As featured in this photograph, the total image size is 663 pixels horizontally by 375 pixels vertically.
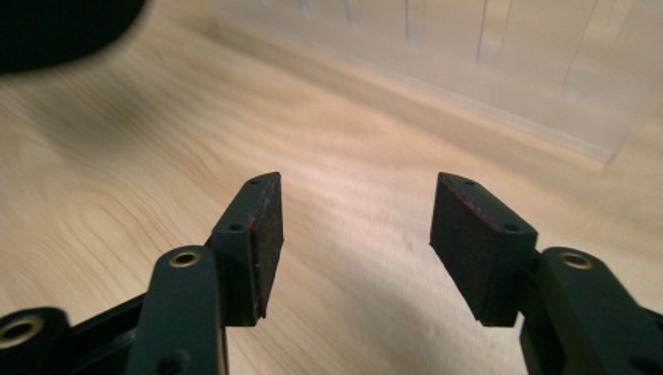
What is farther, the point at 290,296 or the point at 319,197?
the point at 319,197

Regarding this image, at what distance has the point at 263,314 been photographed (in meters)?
0.080

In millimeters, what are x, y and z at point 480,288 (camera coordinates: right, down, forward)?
(35, 24, 80)

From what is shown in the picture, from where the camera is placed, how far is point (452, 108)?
0.204 meters

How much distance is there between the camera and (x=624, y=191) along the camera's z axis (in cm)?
16.1

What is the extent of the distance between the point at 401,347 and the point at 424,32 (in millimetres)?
163

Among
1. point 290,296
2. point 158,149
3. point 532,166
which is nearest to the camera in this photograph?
point 290,296

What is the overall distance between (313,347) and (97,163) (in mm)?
180

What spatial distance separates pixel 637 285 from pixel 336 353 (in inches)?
4.96

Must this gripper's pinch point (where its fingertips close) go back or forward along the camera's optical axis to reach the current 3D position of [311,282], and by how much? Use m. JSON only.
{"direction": "forward", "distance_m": 0.044}

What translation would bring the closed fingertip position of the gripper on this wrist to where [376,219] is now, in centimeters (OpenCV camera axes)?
(1.4, 1.0, 5.7)

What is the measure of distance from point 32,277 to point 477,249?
214mm

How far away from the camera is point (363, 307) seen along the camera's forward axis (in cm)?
14.7

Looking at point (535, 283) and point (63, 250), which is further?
point (63, 250)

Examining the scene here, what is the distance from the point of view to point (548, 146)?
7.12 inches

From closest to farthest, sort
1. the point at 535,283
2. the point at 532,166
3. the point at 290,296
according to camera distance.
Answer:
the point at 535,283, the point at 290,296, the point at 532,166

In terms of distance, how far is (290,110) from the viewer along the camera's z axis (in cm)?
22.1

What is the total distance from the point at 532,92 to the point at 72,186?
0.888 ft

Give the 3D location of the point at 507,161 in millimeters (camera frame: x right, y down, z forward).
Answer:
(93, -13, 179)

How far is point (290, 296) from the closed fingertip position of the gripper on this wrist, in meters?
0.065

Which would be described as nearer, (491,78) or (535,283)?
(535,283)

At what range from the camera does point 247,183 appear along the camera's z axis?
96 mm

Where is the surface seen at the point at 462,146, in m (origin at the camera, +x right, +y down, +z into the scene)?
(0.073, -0.023, 0.188)

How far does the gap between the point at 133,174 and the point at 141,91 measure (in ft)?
0.268

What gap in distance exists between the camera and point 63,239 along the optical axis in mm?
185

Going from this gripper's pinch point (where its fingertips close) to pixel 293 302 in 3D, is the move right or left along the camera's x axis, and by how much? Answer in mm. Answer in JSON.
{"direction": "left", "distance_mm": 26}

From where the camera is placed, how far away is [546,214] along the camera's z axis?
0.160 metres
